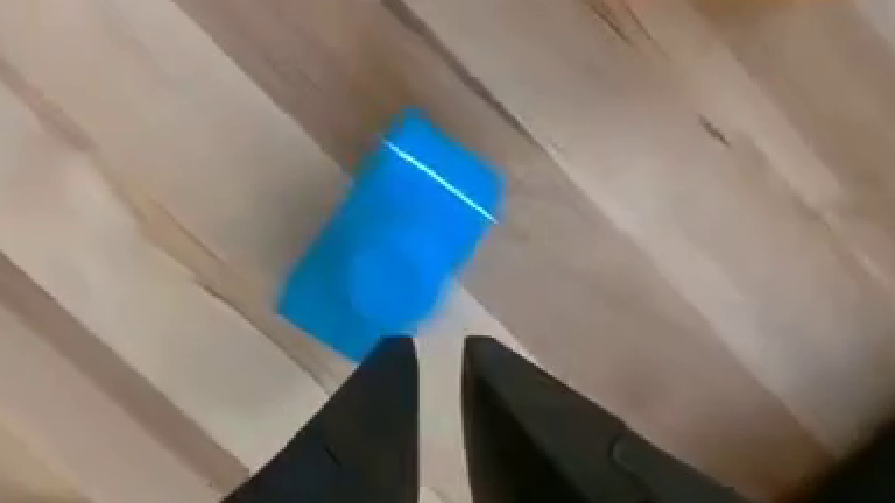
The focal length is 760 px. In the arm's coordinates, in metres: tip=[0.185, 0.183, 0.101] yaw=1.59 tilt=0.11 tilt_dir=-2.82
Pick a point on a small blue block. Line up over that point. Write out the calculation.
Small blue block: at (390, 254)
Going straight down, the gripper lands at: (430, 240)
Gap right in the picture ≈ -0.009 m
Gap up in the picture ≈ -0.004 m
Picture right, in the arm's axes = (cos(yaw), sin(yaw)) = (cos(1.59), sin(1.59)) = (-0.019, 1.000)
Picture up, in the arm's axes = (-sin(yaw), cos(yaw)) = (-1.000, -0.019)
Move = gap right × picture right + gap up × picture up = -0.009 × (-0.019, 1.000) + (-0.004) × (-1.000, -0.019) = (0.004, -0.009) m
Target = tip + move = (0.185, 0.183) + (0.004, -0.009) = (0.189, 0.174) m
Distance to move = √(0.004² + (-0.009)²) = 0.010 m
Lined up before moving (within 0.02 m)? 0.010 < 0.02, so yes
